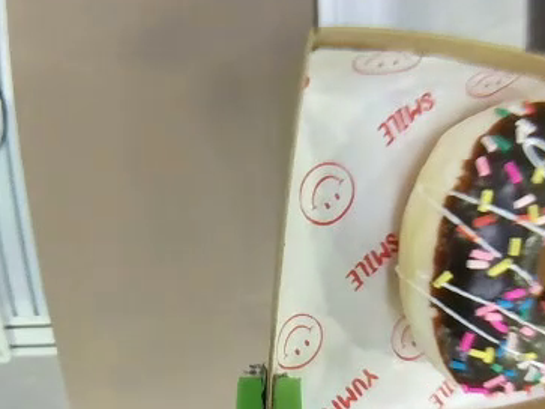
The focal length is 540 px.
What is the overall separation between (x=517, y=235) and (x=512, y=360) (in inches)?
1.57

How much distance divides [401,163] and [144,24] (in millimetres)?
332

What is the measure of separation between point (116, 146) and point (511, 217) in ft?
1.216

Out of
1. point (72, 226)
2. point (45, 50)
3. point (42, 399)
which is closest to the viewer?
point (45, 50)

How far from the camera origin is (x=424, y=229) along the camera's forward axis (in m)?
0.147

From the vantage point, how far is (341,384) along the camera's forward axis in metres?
0.164

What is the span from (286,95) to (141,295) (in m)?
0.226

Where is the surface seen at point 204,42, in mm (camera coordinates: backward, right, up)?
(-436, -54, 134)

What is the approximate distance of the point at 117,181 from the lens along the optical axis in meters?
0.462

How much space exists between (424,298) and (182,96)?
343mm

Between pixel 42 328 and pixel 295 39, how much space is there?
48.4 cm

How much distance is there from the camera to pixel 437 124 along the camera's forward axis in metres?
0.156

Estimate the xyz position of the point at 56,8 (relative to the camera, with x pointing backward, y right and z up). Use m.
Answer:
(-0.409, -0.175, 0.166)

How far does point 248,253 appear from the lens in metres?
0.500

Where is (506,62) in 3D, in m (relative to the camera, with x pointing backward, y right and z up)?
(-0.153, 0.072, 0.044)

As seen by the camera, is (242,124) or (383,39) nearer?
(383,39)

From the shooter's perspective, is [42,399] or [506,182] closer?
[506,182]

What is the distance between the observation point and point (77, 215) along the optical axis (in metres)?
0.466

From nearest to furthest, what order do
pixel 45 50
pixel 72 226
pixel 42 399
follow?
pixel 45 50 → pixel 72 226 → pixel 42 399

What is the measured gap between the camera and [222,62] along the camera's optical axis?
1.454 feet

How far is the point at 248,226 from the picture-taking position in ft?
1.611

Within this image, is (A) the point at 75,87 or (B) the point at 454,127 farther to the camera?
(A) the point at 75,87

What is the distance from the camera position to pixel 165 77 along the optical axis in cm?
44.1
